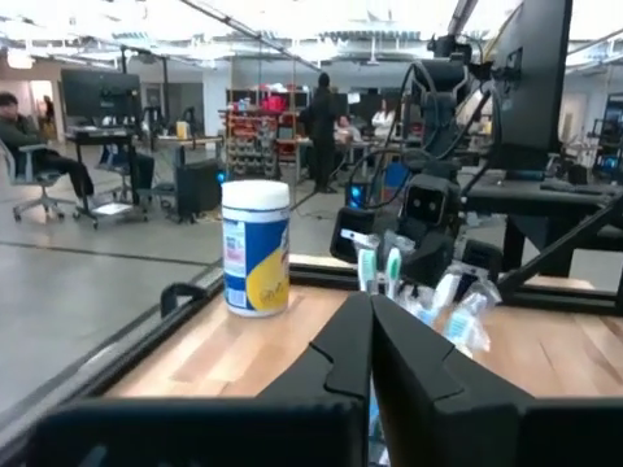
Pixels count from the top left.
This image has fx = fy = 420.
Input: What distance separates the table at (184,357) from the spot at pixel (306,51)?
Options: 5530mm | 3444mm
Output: 5530mm
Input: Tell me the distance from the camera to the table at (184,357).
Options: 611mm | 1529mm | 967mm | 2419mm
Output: 611mm
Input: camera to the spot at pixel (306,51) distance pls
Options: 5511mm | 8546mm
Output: 5511mm
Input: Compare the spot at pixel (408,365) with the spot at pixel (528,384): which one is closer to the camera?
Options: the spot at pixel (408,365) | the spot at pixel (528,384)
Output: the spot at pixel (408,365)
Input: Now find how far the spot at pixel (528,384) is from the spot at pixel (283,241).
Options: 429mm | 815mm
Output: 429mm
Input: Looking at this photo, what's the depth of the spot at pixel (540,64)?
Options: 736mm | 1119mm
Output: 1119mm
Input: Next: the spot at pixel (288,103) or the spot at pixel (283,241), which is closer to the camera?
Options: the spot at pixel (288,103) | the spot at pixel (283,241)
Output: the spot at pixel (283,241)
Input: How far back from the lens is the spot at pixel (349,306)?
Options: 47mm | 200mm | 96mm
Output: 96mm
